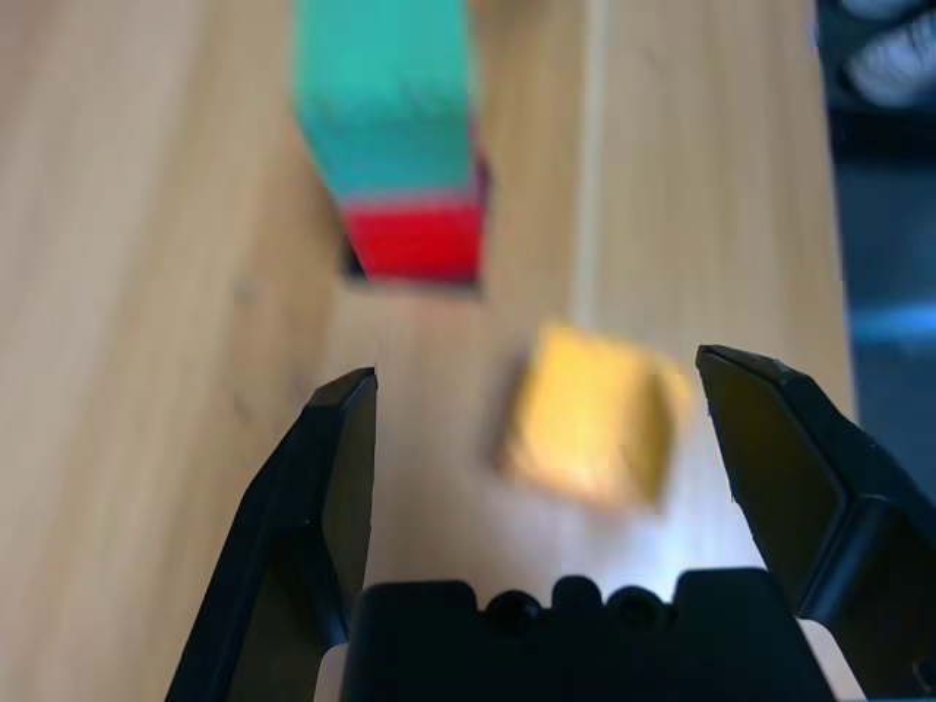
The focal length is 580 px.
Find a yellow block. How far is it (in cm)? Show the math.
Pixel: (600, 402)
Endpoints: (520, 397), (673, 442)
Size in pixels = √((673 - 520)² + (442 - 397)²) = 159 px
Physical size ≈ 4.2 cm
Depth = focal length · physical size / size in pixels = 580 · 4.2 / 159 = 15.3 cm
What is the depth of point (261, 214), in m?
0.217
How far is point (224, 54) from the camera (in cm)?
23.6
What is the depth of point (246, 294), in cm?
20.8
